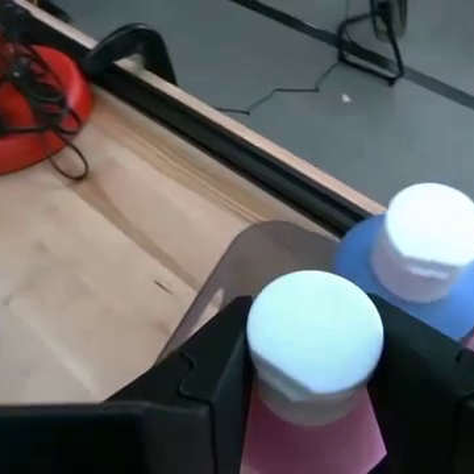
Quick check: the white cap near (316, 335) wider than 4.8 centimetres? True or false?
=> False
